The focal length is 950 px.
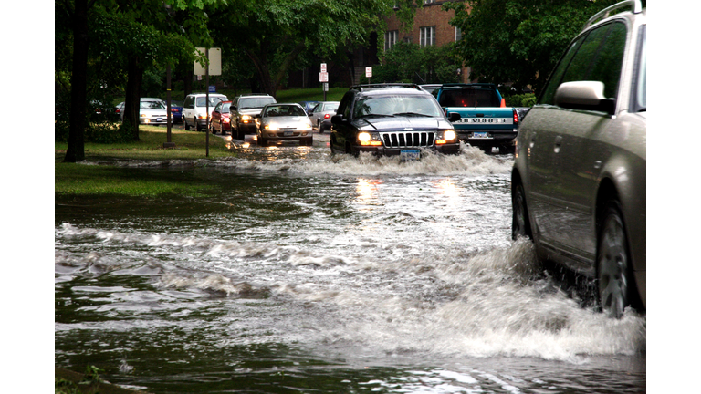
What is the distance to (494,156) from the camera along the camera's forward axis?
2250 cm

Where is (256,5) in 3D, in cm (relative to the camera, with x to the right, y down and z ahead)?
(-279, -573, 2841)

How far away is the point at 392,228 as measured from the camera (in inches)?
389

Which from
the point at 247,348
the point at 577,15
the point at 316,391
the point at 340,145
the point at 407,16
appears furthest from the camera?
the point at 407,16

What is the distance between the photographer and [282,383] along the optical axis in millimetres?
4176

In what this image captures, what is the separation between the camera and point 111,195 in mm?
13211

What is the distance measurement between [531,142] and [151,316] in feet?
9.30

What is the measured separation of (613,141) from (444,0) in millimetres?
70703

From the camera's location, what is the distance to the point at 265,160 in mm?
22094

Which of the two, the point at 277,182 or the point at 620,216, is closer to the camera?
the point at 620,216

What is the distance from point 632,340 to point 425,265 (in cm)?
295

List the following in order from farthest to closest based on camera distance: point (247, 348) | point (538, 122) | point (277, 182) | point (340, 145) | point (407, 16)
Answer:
1. point (407, 16)
2. point (340, 145)
3. point (277, 182)
4. point (538, 122)
5. point (247, 348)

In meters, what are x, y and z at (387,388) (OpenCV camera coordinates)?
(0.16, 0.82, 4.06)

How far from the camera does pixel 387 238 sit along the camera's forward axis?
29.8 ft

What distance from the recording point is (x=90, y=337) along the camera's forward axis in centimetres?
513

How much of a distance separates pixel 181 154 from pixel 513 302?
19323 mm

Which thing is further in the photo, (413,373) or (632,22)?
(632,22)

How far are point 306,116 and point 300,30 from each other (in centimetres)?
664

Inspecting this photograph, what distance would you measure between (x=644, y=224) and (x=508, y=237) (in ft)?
15.7

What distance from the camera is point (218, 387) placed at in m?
4.11

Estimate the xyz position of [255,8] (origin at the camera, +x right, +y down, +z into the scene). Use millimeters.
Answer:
(-2773, -5479, 27688)

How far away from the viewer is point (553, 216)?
19.7 feet

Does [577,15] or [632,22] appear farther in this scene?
[577,15]
